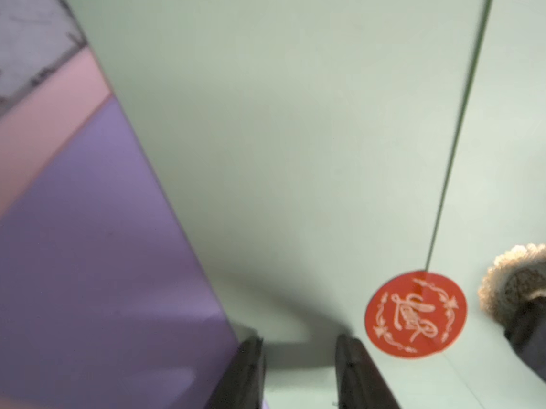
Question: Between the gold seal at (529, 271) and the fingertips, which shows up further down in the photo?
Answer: the fingertips

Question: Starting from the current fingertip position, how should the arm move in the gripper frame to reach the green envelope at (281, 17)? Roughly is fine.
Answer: left 0 in / up 3 in / forward 0 in

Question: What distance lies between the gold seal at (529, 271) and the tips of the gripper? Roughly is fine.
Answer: 3 in

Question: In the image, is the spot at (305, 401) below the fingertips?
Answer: yes

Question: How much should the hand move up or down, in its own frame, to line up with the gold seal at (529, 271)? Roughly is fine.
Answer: up 1 in

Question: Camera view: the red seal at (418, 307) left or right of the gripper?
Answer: right

